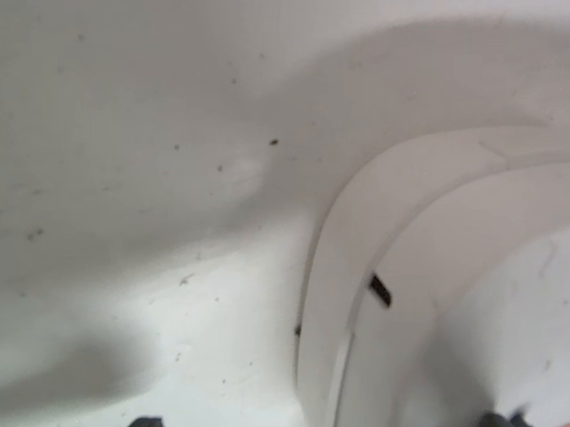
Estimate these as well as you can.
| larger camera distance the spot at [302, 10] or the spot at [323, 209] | The spot at [323, 209] |
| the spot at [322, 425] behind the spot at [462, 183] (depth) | 2.3 cm |
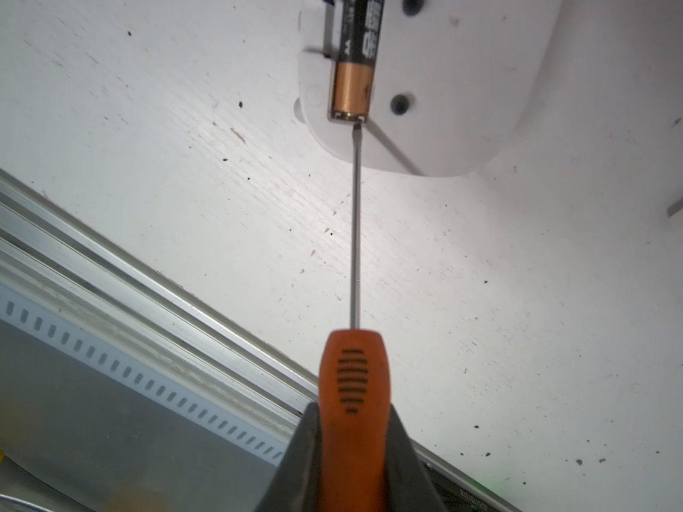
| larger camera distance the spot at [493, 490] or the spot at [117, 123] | The spot at [493, 490] |
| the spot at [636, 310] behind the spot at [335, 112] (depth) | 7.3 cm |
